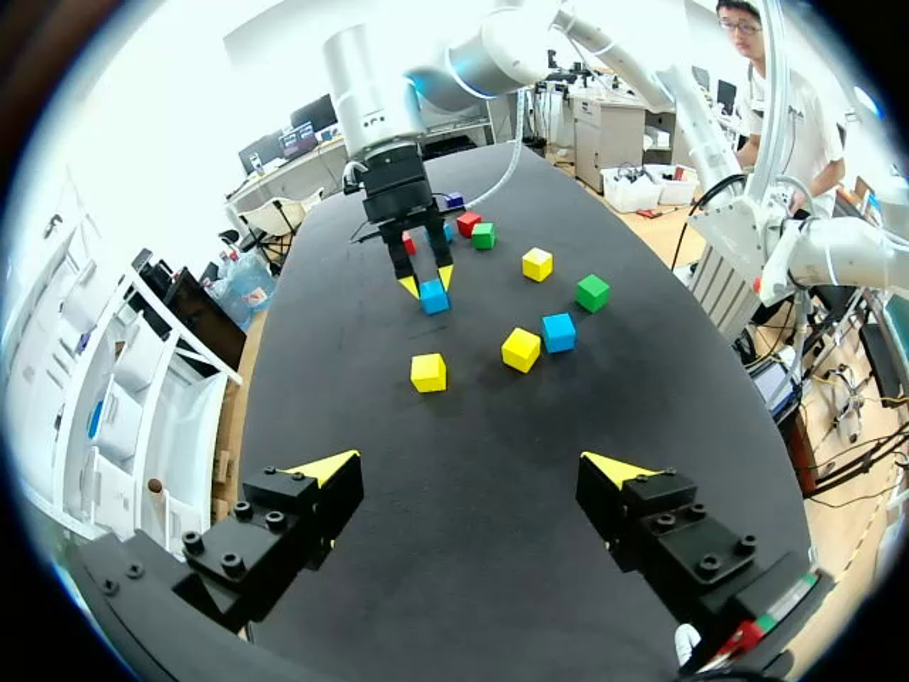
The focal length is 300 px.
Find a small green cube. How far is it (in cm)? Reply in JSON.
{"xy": [485, 230], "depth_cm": 43.8}
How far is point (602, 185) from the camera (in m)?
1.76
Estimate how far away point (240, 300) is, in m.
1.69
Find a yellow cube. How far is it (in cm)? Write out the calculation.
Pixel: (521, 347)
Opposite edges: (512, 367), (530, 332)
Size in pixels = sqrt((530 - 512)^2 + (367 - 332)^2) = 39 px
Real size: about 4.0 cm
Depth = focal length * real size / size in pixels = 300 * 4.0 / 39 = 30.8 cm
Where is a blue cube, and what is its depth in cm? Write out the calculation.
Pixel: (560, 334)
Opposite edges: (556, 316), (562, 351)
Size in pixels = sqrt((562 - 556)^2 + (351 - 316)^2) = 36 px
Real size: about 3.9 cm
Depth = focal length * real size / size in pixels = 300 * 3.9 / 36 = 32.5 cm
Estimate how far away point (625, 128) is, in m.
1.42
